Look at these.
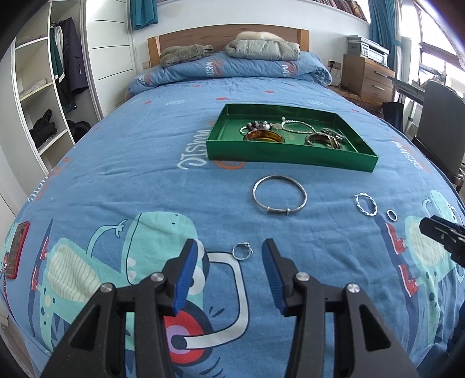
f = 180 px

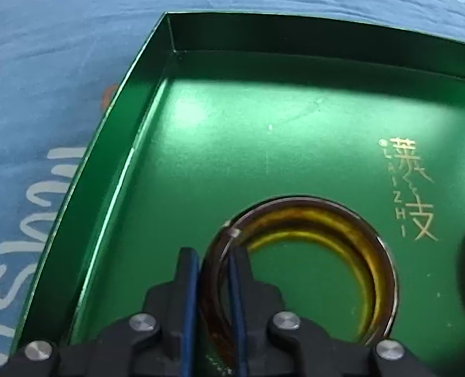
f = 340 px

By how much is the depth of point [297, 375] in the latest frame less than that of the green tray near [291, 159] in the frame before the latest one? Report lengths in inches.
7.8in
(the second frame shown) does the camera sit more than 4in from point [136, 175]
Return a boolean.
true
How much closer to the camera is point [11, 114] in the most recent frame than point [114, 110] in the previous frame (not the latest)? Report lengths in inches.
22.7in
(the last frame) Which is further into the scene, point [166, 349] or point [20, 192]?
point [20, 192]
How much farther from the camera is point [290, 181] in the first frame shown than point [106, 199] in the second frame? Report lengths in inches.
3.8in
